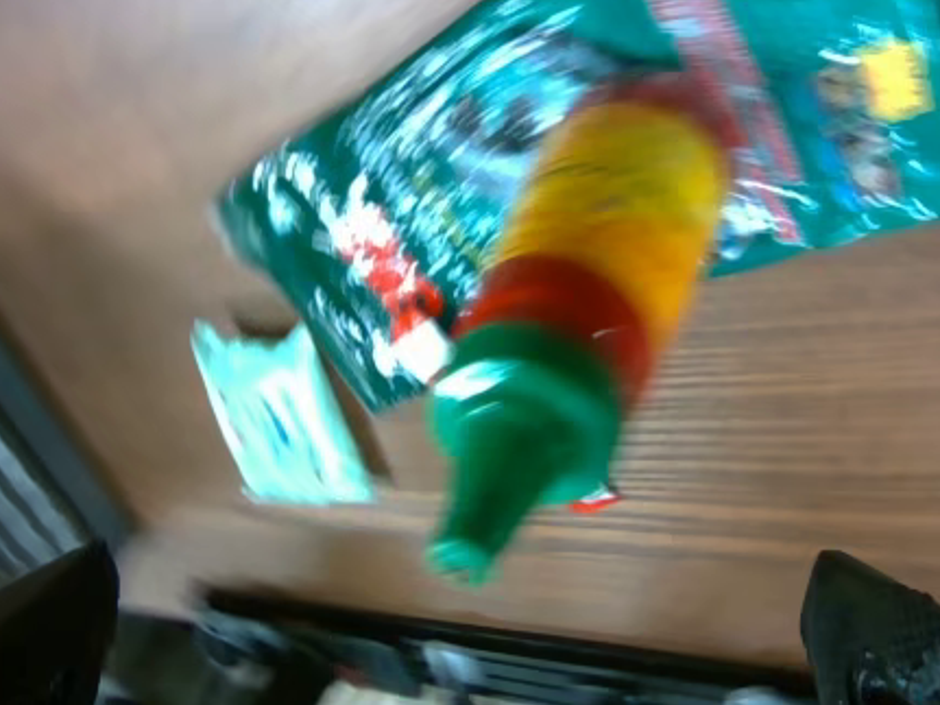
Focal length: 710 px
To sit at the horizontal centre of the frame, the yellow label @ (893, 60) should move left.
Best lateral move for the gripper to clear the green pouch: left.
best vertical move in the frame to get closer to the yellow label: up
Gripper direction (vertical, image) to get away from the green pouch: down.
